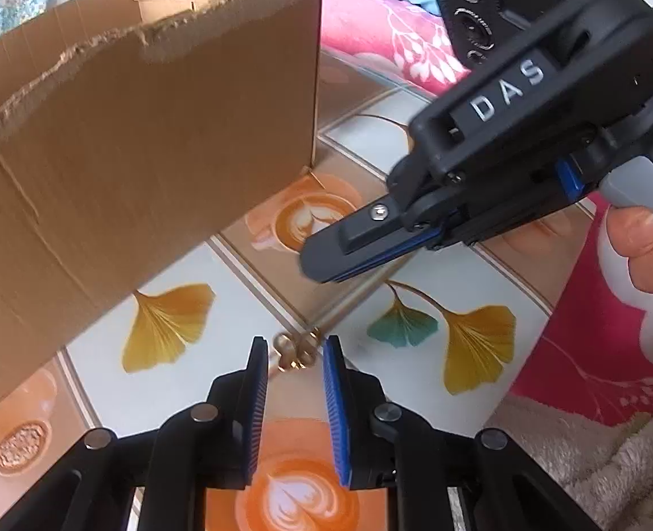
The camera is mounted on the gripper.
The camera sees the point at (446, 388) at a depth of 13.4 centimetres.
The camera sees the point at (303, 250) at a depth of 13.6 centimetres.
The camera sees the point at (384, 103) at a depth of 24.6 centimetres.
The camera sees the point at (415, 309) at a depth of 15.5 centimetres.
The camera sees the point at (269, 275) at a depth of 16.1 centimetres.
The camera sees the point at (243, 208) at a depth of 17.7 centimetres.
In this image, the depth of the point at (409, 180) is roughly 9.9 centimetres.
The 3D distance between the point at (409, 180) and the point at (269, 275) comes to 8.5 centimetres.
